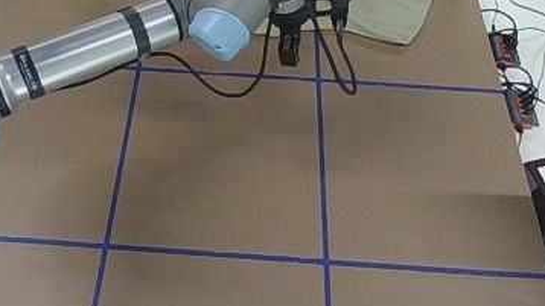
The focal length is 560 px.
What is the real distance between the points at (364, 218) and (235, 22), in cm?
52.5
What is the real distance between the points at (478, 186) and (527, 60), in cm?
48.5
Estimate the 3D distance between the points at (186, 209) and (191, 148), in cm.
13.0
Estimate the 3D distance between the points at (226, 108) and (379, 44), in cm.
39.9
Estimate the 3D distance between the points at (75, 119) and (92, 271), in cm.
32.4
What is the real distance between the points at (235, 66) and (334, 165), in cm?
31.3
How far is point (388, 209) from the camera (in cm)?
106.3
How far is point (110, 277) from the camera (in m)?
0.987
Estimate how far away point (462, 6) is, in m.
1.363
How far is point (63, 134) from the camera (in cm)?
115.4
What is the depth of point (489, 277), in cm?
98.9
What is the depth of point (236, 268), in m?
1.000
